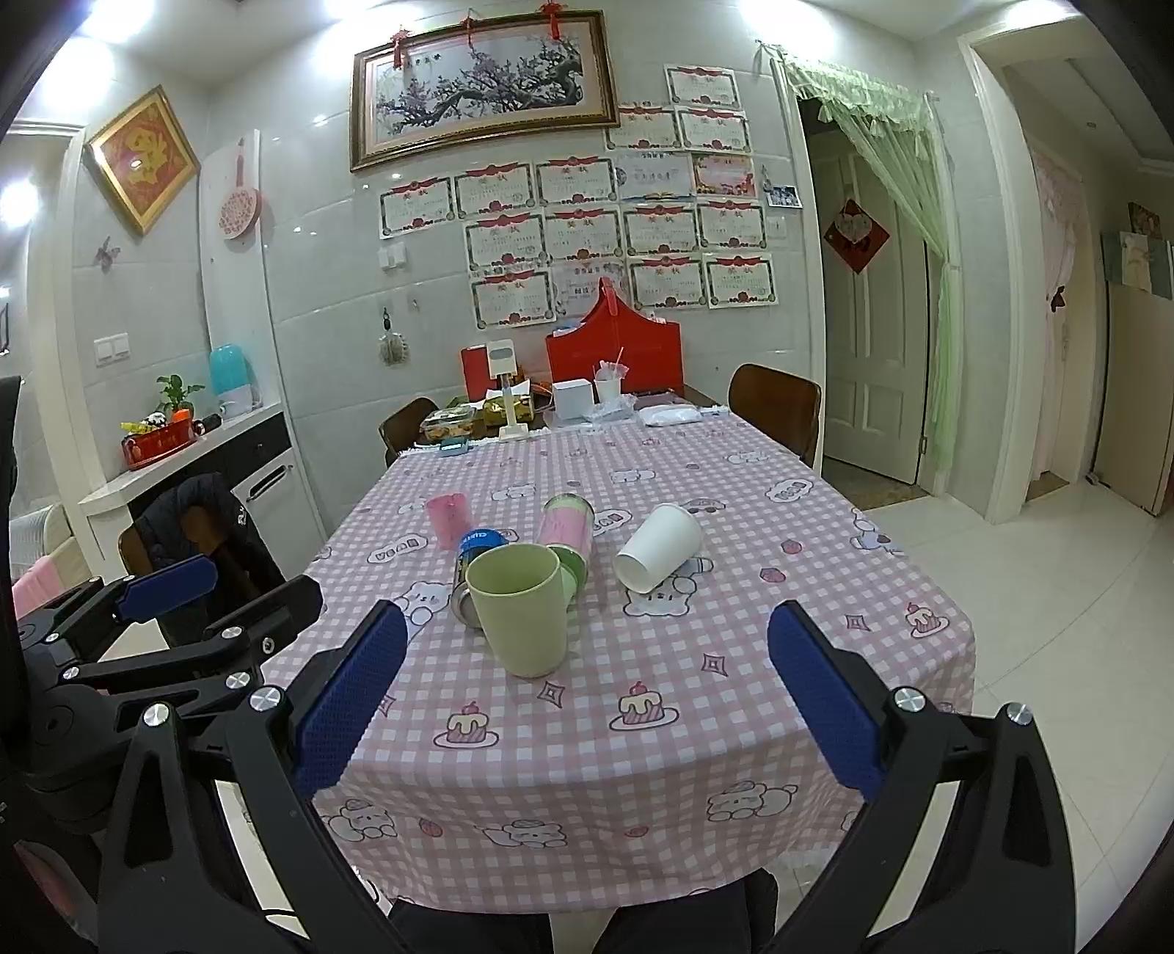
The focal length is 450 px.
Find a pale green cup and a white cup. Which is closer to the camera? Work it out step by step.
Pale green cup: pixel (536, 604), depth ≈ 34.0 cm
White cup: pixel (670, 534), depth ≈ 48.2 cm
Compare the depths: 34.0 < 48.2
Closer to the camera: pale green cup
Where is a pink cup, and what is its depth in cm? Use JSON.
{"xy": [450, 514], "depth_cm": 59.5}
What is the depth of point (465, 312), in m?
1.47
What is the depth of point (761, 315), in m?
1.55
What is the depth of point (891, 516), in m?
1.86
